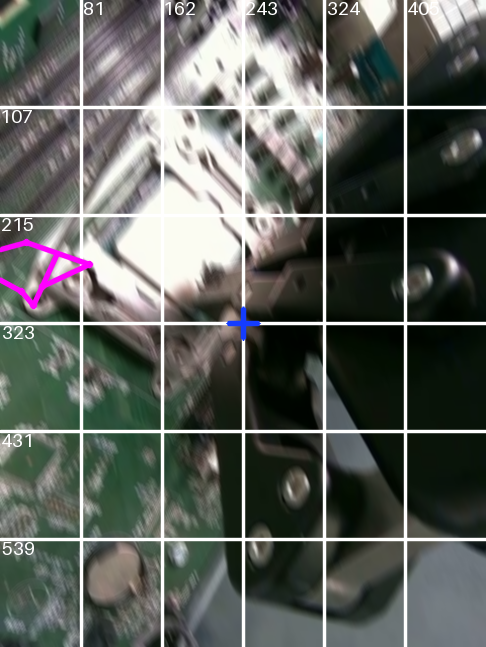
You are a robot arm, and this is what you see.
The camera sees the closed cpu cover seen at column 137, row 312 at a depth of 147 mm.
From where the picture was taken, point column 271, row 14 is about 182 mm away.
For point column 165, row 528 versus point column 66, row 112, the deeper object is point column 165, row 528.
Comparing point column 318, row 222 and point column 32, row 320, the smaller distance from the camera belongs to point column 318, row 222.
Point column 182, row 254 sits 155 mm from the camera.
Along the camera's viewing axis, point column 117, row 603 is 145 mm out.
